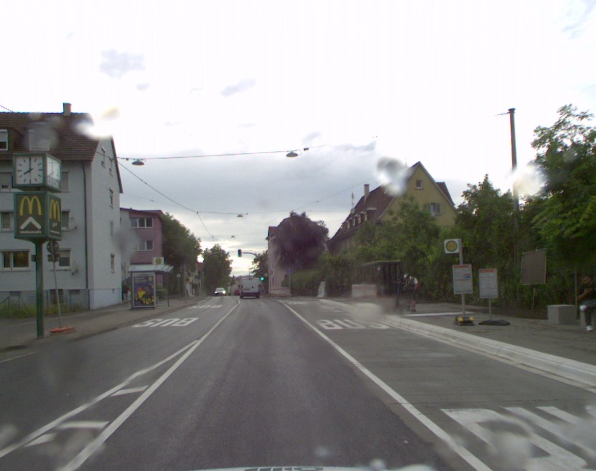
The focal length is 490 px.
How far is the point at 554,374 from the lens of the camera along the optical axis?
789 cm

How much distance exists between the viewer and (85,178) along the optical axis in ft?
109

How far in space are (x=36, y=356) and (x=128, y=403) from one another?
608cm

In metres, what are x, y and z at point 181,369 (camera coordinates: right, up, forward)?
(-2.17, -2.45, 8.83)

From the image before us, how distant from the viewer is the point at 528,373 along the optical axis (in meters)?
8.00

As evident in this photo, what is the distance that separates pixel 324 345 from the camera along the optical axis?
11838mm

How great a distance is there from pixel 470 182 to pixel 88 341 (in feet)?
61.5

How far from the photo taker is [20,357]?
11.2m

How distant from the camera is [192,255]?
213 feet

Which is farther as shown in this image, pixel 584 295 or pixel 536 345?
pixel 584 295

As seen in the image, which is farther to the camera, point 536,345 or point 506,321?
point 506,321

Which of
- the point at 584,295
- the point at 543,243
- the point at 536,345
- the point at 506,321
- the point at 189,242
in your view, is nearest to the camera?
the point at 536,345

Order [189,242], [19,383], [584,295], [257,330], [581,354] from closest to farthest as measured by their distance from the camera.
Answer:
[19,383], [581,354], [584,295], [257,330], [189,242]

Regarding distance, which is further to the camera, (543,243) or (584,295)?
(543,243)

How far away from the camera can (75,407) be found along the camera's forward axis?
20.4ft

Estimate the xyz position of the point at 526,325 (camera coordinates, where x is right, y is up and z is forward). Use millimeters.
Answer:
(6236, -2480, 13734)

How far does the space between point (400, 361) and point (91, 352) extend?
286 inches

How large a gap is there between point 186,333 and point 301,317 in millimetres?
6908

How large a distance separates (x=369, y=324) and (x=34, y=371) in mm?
10901

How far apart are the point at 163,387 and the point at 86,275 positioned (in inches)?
1108

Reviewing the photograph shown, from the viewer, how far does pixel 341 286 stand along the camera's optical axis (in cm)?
4367

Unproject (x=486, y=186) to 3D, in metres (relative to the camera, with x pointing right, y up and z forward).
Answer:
(8.73, 2.19, 23.96)

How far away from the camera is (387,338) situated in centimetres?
1290
